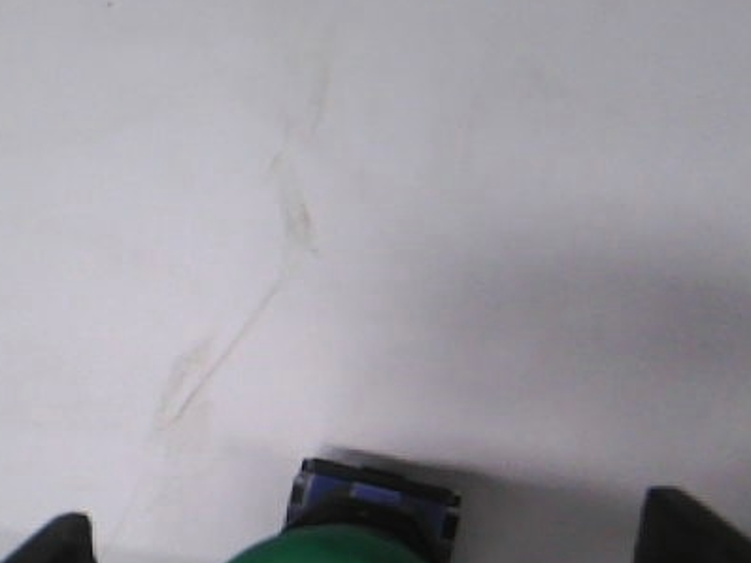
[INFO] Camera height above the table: 17.4 centimetres
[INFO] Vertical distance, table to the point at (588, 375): 0.0 centimetres
